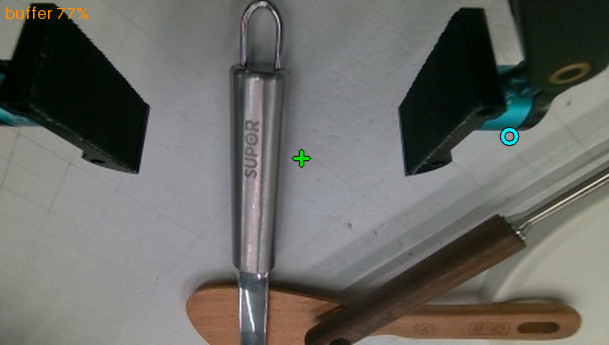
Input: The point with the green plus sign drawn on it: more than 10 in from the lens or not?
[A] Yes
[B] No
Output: B
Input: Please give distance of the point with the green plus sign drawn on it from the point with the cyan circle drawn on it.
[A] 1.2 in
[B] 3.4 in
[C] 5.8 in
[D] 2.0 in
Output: B
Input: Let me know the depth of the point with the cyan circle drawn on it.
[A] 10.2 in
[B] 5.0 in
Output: B
